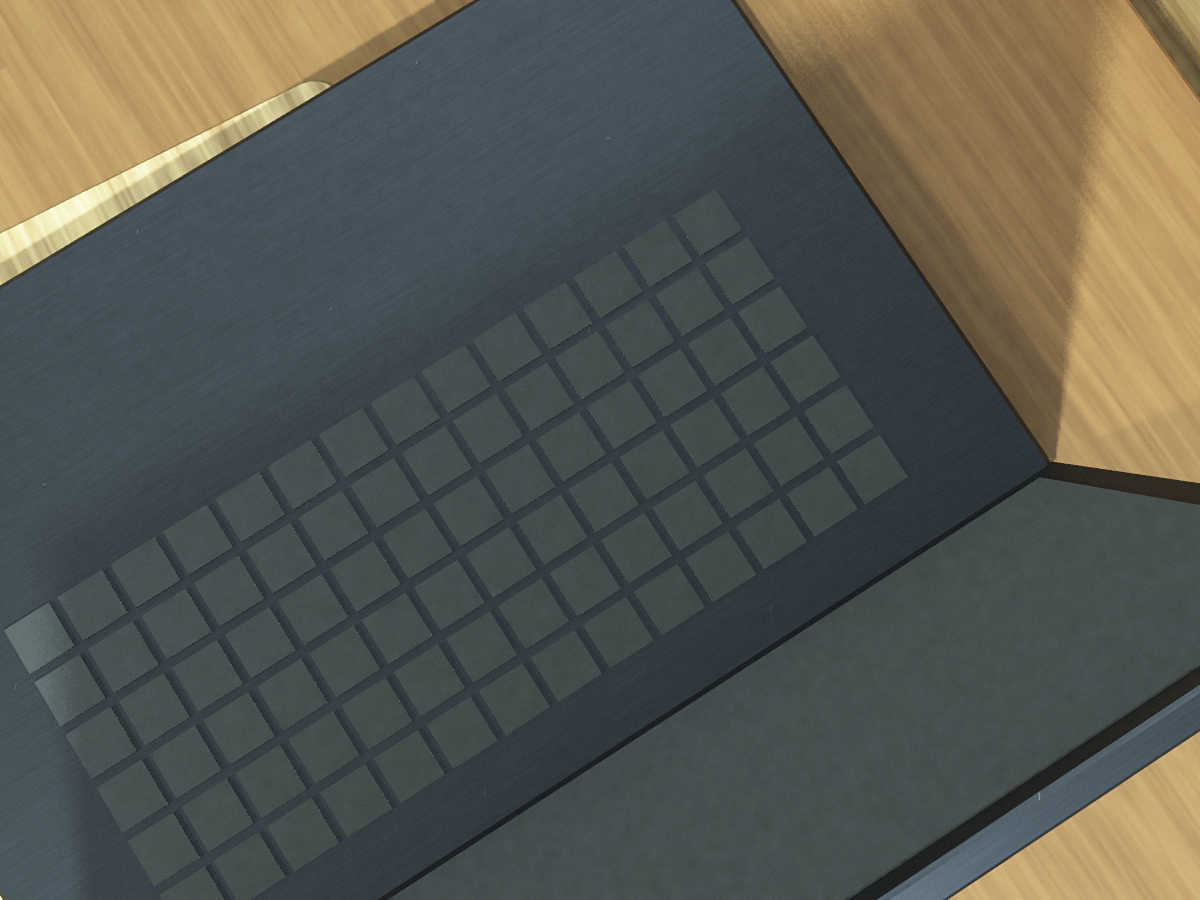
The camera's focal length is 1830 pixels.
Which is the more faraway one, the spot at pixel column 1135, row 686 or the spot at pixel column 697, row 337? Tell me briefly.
The farther one is the spot at pixel column 697, row 337.

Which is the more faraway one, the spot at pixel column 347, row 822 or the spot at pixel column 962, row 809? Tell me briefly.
The farther one is the spot at pixel column 347, row 822.

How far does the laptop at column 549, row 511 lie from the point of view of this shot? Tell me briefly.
It's roughly 571 mm from the lens.

